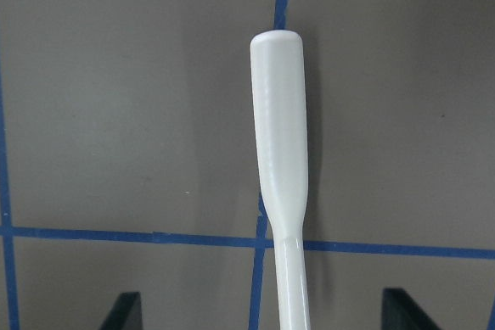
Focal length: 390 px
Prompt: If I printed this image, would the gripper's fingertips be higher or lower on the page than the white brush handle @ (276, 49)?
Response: Lower.

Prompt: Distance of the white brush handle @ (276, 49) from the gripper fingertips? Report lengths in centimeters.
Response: Roughly 18.1 centimeters.

